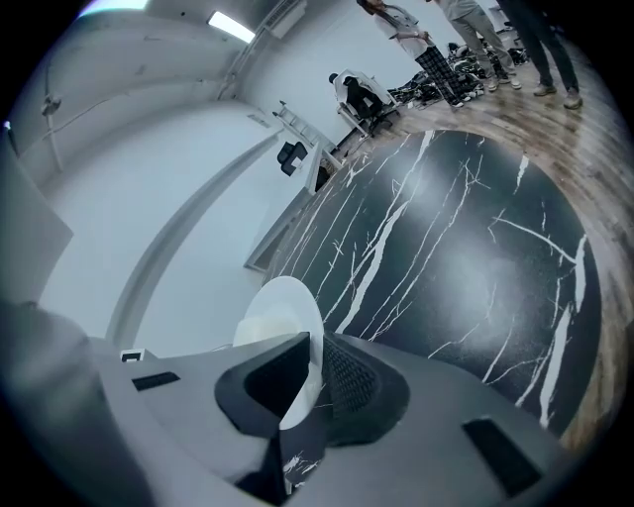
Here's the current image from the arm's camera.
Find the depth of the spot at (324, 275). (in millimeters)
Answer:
around 281 millimeters
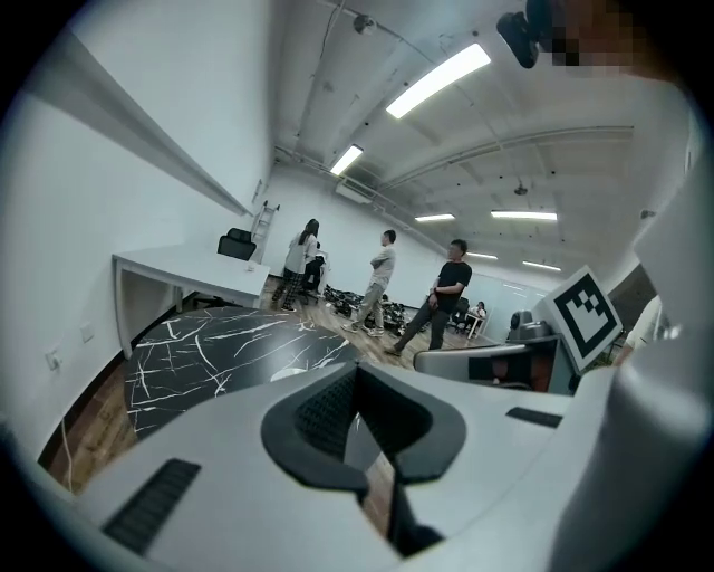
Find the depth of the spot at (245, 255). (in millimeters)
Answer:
around 1999 millimeters
